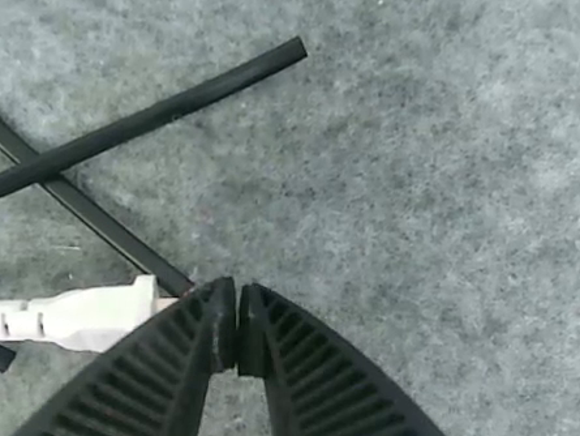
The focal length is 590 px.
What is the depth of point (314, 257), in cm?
14.5
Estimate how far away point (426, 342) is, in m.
0.147
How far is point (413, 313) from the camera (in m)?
0.146
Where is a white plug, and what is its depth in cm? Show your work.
Pixel: (68, 319)
Endpoints: (67, 291), (77, 350)
Span in the image = √((77 - 67)² + (350 - 291)²) = 60 px
Physical span ≈ 1.3 cm
Depth = focal length · physical span / span in the image = 590 · 1.3 / 60 = 12.8 cm
